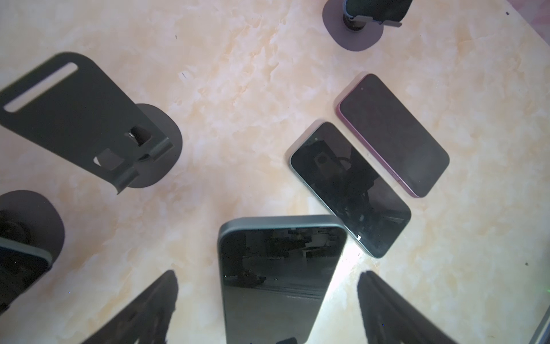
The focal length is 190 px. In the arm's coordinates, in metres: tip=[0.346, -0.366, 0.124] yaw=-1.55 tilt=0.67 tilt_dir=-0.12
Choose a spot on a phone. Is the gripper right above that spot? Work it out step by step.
Phone: at (276, 274)
Spot straight below the gripper: (263, 273)
Gap right in the picture: about 0.009 m
Gap up in the picture: about -0.002 m
Picture right, in the arm's axes = (cos(yaw), sin(yaw)) = (cos(-1.55), sin(-1.55)) = (0.021, -1.000)
Picture up, in the arm's axes = (-sin(yaw), cos(yaw)) = (1.000, 0.021)
Move = gap right * picture right + gap up * picture up = 0.009 * (0.021, -1.000) + (-0.002) * (1.000, 0.021) = (-0.002, -0.009) m
Target = tip + move = (0.346, -0.366) + (-0.002, -0.009) = (0.344, -0.375) m
Distance to move = sqrt((-0.002)^2 + (-0.009)^2) = 0.009 m
Lined up (within 0.02 m)? 0.009 < 0.02, so yes
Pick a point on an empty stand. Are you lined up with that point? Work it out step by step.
Empty stand: at (74, 119)
Spot straight below the gripper: (263, 273)
Gap right in the picture: about -0.119 m
Gap up in the picture: about 0.087 m
Picture right, in the arm's axes = (cos(yaw), sin(yaw)) = (cos(-1.55), sin(-1.55)) = (0.021, -1.000)
Picture up, in the arm's axes = (-sin(yaw), cos(yaw)) = (1.000, 0.021)
Move = gap right * picture right + gap up * picture up = -0.119 * (0.021, -1.000) + 0.087 * (1.000, 0.021) = (0.085, 0.121) m
Target = tip + move = (0.346, -0.366) + (0.085, 0.121) = (0.431, -0.245) m
Distance to move = sqrt(0.085^2 + 0.121^2) = 0.148 m
Lined up (within 0.02 m)? 0.148 >= 0.02, so no
